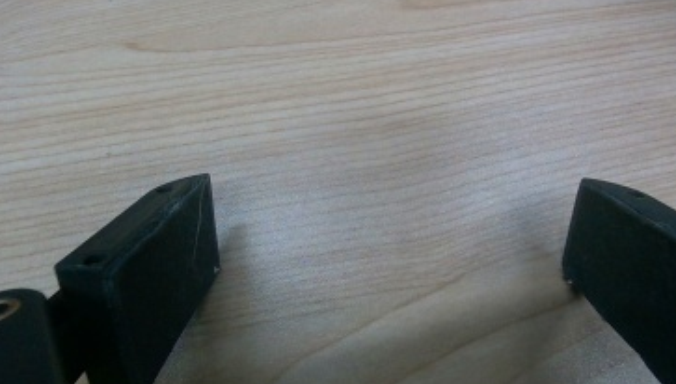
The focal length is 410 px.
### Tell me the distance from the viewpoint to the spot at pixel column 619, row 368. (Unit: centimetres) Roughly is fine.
It's roughly 9 cm from the lens.

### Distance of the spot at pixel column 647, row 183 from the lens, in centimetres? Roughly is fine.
I'd say 11 cm.

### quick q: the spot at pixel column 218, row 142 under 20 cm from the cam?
Yes.

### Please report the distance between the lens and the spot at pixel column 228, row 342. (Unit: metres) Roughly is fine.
I'd say 0.10 m.

